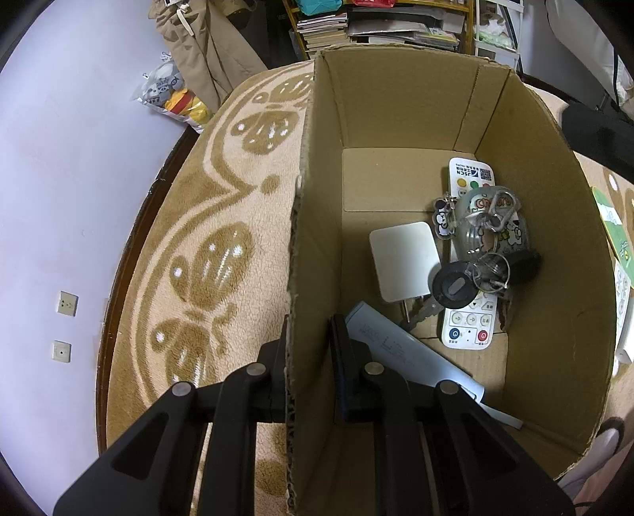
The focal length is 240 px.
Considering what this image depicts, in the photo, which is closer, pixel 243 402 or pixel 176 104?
pixel 243 402

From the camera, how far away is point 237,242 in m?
0.226

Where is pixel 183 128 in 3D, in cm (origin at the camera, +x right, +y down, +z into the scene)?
(-63.3, -63.5, 93.6)

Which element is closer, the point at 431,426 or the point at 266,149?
the point at 431,426

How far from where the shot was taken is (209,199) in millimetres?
263

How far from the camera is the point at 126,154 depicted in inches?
27.80

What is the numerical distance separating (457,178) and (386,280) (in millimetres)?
99

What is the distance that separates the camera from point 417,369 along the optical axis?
0.126 meters

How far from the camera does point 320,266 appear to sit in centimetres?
10.9

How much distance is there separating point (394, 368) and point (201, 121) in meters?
1.100

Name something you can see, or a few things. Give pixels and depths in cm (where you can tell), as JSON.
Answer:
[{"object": "tan rug", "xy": [207, 254], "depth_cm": 23.4}, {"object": "clear cartoon-printed pouch", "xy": [474, 225]}, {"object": "white plug adapter", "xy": [403, 262], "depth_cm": 15.0}, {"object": "white remote control", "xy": [469, 318], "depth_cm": 13.9}, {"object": "cardboard box", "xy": [317, 239]}]

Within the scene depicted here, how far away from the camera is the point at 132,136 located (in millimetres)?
702

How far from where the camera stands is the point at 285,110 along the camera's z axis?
0.285 meters

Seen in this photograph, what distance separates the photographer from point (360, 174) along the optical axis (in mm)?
200

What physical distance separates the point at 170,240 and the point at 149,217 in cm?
85.6

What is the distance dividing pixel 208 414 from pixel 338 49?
19.8 cm

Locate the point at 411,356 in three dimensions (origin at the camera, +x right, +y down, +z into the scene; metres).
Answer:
(0.058, 0.058, 0.129)

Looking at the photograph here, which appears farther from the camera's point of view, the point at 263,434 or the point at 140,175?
the point at 140,175
